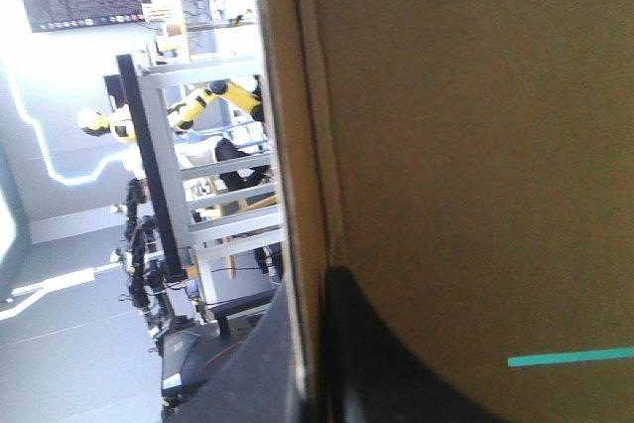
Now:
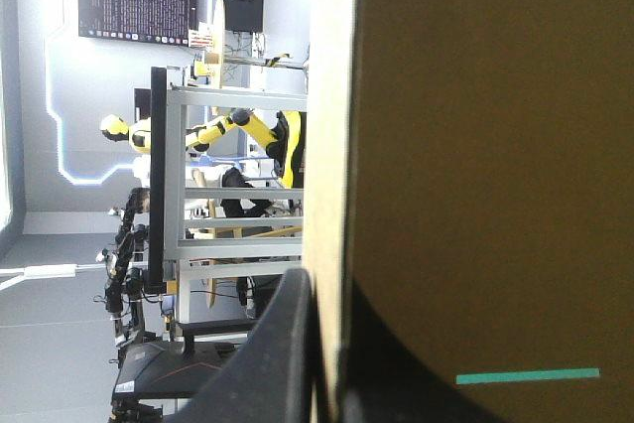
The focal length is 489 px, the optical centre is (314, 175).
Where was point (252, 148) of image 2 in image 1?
[236, 114]
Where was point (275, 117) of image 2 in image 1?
[252, 79]
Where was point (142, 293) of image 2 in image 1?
[165, 283]
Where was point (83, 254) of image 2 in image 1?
[96, 252]
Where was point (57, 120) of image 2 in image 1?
[33, 125]
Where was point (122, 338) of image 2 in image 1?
[156, 329]
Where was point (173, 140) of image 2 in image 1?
[156, 125]
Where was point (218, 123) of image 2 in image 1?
[197, 97]
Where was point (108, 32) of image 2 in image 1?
[60, 22]
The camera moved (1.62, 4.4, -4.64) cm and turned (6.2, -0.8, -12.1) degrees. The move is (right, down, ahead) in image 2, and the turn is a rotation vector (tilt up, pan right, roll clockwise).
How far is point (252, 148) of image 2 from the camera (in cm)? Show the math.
In image 1: (236, 114)
Lens distortion: small
Corrected for the turn = (236, 114) rotated by (-6.2, 0.8, 12.1) degrees = (252, 153)
Disparity in y = 153 - 148 = 5 px, too small to triangulate
Estimated depth ≈ 517.1 cm
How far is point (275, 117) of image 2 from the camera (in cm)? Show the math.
In image 1: (252, 79)
Lens distortion: small
Corrected for the turn = (252, 79) rotated by (-6.2, 0.8, 12.1) degrees = (275, 123)
Disparity in y = 123 - 117 = 6 px, too small to triangulate
Estimated depth ≈ 370.7 cm
